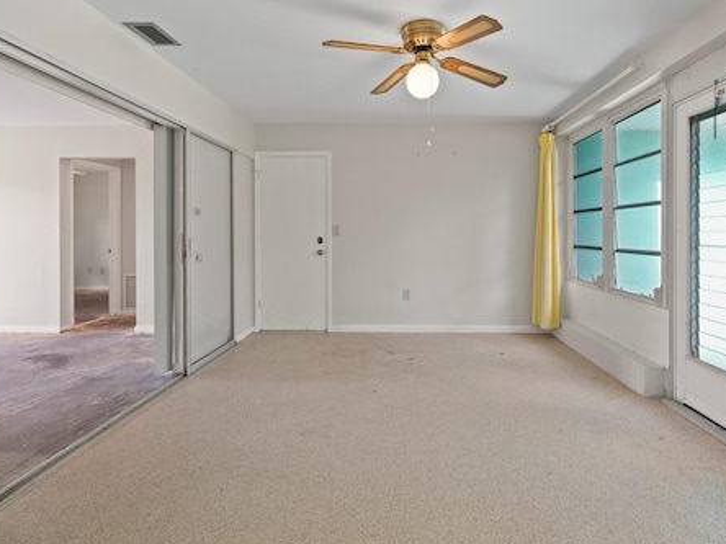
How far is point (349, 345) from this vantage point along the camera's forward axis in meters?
4.61

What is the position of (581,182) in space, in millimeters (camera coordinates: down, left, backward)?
(-942, -2286, -4469)

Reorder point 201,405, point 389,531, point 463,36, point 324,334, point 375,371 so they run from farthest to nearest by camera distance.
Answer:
point 324,334, point 375,371, point 201,405, point 463,36, point 389,531

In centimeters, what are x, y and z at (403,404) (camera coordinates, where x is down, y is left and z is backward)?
(87, -28, -305)

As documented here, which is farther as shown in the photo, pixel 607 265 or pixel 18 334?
pixel 18 334

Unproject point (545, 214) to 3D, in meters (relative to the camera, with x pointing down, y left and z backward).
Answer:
(-0.61, -1.93, -4.56)

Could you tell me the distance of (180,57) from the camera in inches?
126

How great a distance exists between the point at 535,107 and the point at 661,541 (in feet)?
12.3

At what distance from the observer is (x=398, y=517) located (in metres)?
1.85

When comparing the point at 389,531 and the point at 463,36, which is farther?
the point at 463,36

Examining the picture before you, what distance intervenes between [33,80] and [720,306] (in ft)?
12.8

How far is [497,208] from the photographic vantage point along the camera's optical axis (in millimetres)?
4952

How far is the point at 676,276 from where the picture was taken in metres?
2.84

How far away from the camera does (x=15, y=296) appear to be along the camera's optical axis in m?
5.50

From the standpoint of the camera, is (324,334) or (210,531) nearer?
(210,531)

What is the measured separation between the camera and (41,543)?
181 cm

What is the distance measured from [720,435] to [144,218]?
5657 mm

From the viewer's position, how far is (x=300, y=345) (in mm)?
4659

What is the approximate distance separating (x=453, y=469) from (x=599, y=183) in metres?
3.15

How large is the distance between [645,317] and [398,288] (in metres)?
2.55

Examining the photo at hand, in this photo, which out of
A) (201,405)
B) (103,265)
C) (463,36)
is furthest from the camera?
(103,265)

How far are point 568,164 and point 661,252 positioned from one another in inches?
78.5

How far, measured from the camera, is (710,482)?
1.97m
